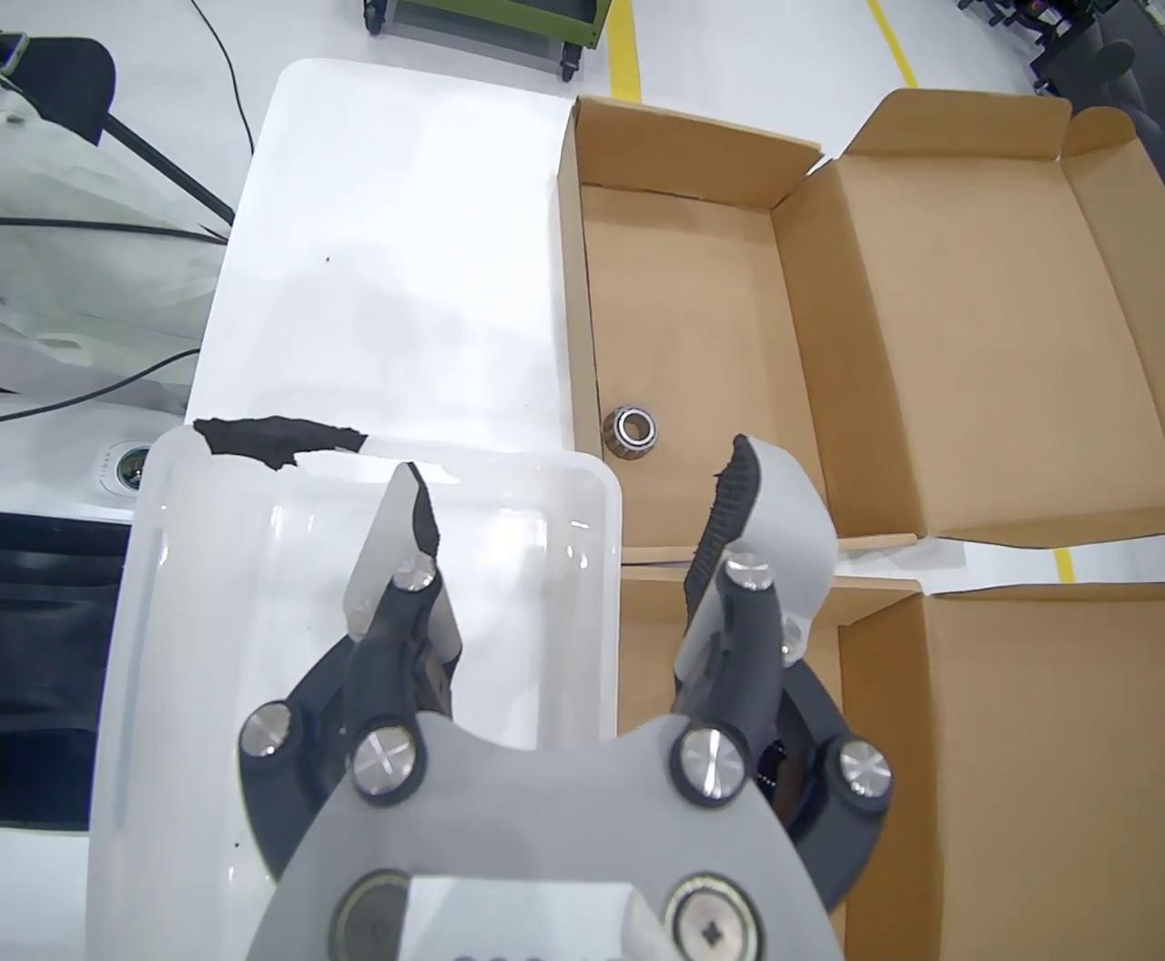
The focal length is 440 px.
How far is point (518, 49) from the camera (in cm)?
117.1
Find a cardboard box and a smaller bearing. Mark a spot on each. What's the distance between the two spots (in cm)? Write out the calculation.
Cardboard box: pixel (936, 315), depth ≈ 29.9 cm
Smaller bearing: pixel (629, 429), depth ≈ 30.9 cm
Offset across the image ≈ 23.9 cm
Depth offset = 30.9 - 29.9 = 1.0 cm
Straight-line distance = √(offset across the image² + depth offset²) = √(23.9² + 1.0²) = 23.9 cm
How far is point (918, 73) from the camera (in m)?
1.69
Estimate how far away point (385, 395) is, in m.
0.28
